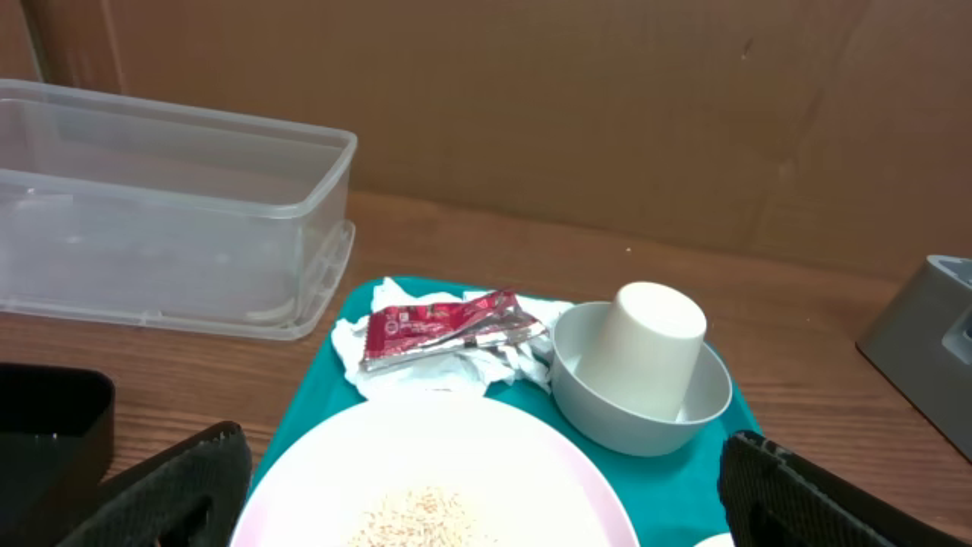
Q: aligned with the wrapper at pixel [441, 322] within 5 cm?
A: No.
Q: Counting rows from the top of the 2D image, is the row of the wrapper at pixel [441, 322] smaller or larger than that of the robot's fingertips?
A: The row number is smaller for the wrapper at pixel [441, 322].
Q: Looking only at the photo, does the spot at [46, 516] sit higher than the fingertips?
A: No.
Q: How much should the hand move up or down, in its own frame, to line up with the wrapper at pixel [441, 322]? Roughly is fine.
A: Go 10 cm down.
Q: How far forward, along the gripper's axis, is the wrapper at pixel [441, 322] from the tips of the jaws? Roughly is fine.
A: About 22 cm, forward only.
